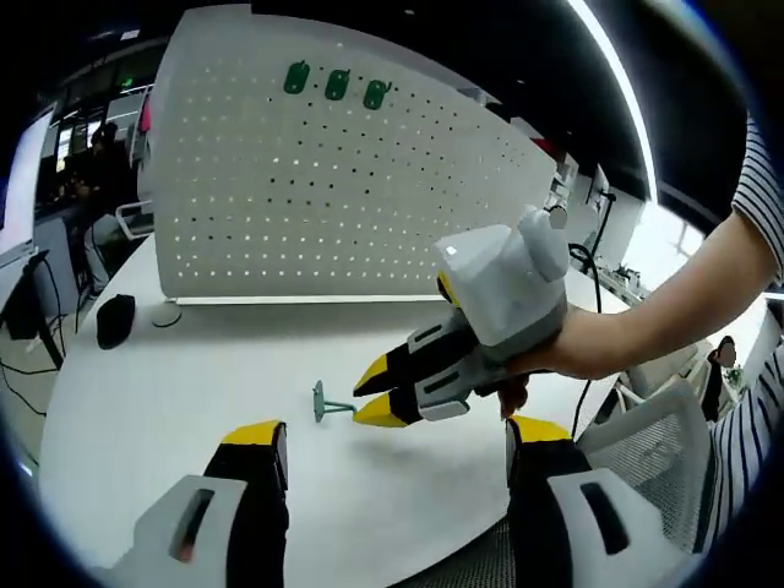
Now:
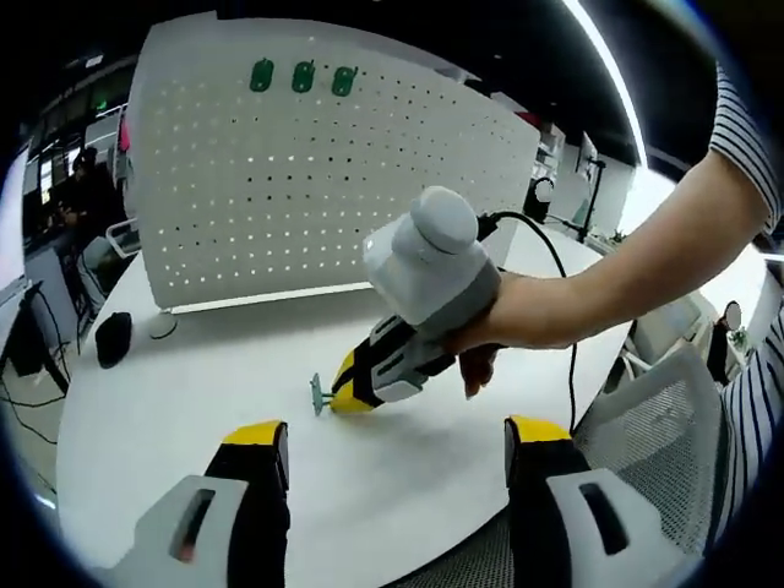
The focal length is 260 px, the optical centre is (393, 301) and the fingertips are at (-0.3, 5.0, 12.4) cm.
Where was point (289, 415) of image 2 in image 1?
[290, 420]
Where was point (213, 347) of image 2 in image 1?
[218, 343]
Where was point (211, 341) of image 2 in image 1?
[216, 336]
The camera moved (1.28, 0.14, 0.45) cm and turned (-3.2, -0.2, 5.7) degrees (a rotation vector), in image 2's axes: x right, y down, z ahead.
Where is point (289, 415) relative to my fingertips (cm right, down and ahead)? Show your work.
Match in image 1: (290, 420)
Lens distortion: too large to triangulate
Depth by eye: about 21.5 cm
Right of the camera: about -9.9 cm
Down from the camera: about 10.8 cm
Offset = (right, down, depth) - fingertips = (-9.9, 10.8, 21.5) - (-0.3, 5.0, 12.4) = (-9.6, 5.8, 9.1) cm
Between the fingers? no
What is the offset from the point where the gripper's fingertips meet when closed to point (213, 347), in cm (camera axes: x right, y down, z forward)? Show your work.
Match in image 1: (218, 343)
Lens distortion: too large to triangulate
Depth by eye: about 25.9 cm
Right of the camera: about -22.1 cm
Down from the camera: about 5.6 cm
Offset = (right, down, depth) - fingertips = (-22.1, 5.6, 25.9) - (-0.3, 5.0, 12.4) = (-21.8, 0.6, 13.5) cm
Between the fingers? no
